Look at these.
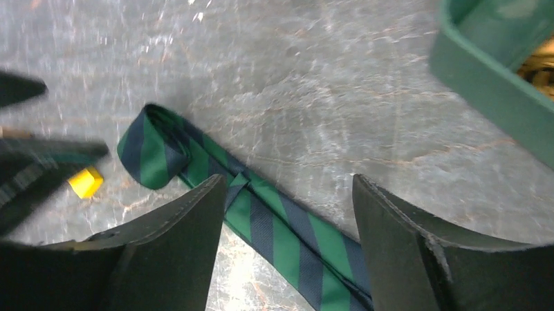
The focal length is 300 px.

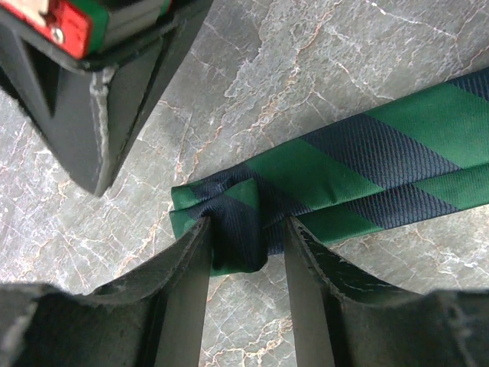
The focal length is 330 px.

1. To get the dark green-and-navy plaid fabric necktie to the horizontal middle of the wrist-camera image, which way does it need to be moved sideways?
Left
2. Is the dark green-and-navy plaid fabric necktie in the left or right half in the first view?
Left
